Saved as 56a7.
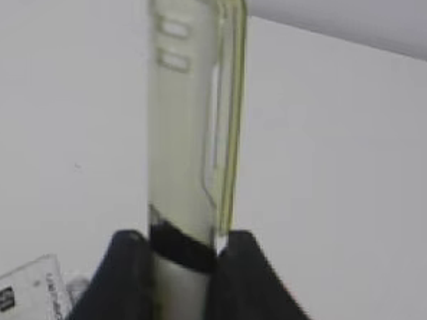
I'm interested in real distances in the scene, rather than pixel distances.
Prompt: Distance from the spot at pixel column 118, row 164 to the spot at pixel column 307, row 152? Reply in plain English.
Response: Approximately 5.8 inches.

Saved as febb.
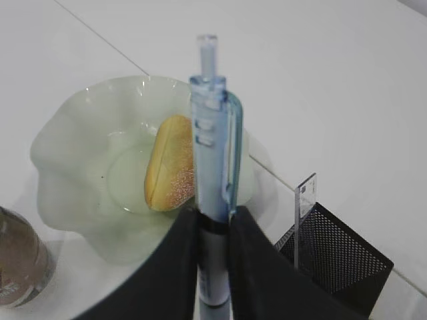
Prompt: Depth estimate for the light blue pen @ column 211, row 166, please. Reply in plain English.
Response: Roughly 3.9 inches from the viewpoint.

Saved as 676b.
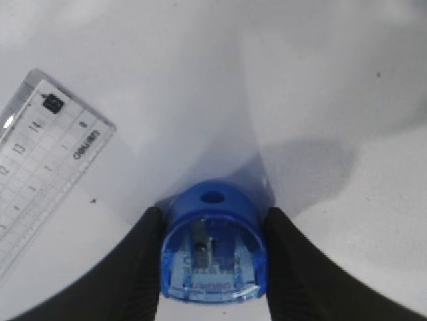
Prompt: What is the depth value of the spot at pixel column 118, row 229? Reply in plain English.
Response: I'd say 4.9 inches.

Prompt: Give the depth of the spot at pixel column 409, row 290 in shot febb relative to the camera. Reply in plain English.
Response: It's 13.8 inches away.

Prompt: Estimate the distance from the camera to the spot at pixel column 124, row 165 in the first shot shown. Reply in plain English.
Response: Somewhere near 19.2 inches.

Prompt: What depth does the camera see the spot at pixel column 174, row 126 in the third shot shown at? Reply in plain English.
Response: 4.2 inches from the camera.

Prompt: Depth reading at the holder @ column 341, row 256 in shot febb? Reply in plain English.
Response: 11.0 inches, roughly.

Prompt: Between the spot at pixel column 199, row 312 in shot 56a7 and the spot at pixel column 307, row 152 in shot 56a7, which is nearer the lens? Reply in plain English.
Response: Closer: the spot at pixel column 199, row 312 in shot 56a7

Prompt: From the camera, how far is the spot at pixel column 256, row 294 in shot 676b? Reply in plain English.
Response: About 4.3 inches from the camera.

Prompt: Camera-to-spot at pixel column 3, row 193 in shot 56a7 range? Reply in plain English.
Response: Around 17.2 inches.

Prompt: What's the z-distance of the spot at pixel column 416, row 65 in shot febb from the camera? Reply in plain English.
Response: Depth: 23.1 inches.

